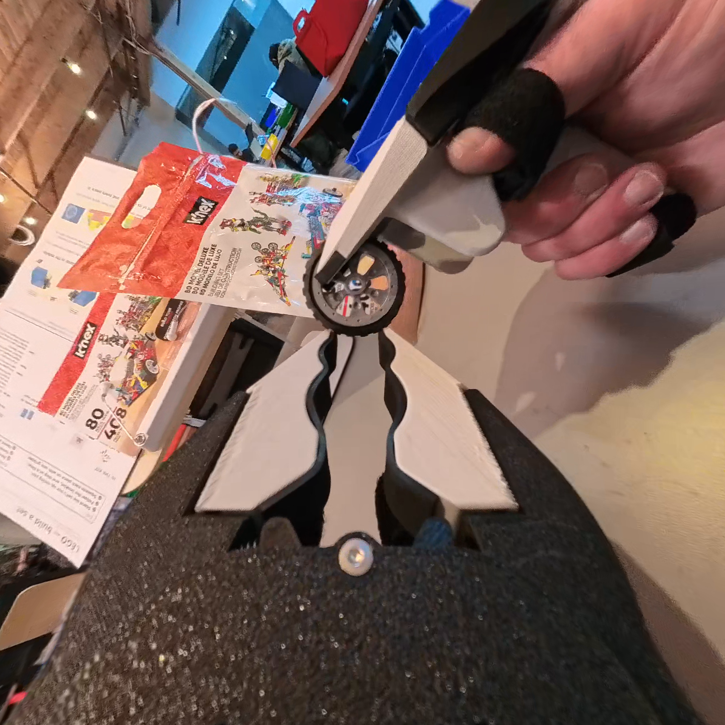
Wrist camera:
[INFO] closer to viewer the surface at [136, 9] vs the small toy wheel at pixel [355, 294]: The small toy wheel at pixel [355, 294]
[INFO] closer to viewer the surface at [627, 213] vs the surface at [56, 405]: The surface at [627, 213]
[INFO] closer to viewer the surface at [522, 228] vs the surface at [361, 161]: The surface at [522, 228]
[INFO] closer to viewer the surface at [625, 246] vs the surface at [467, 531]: The surface at [467, 531]
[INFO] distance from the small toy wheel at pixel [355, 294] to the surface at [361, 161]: 0.357 meters
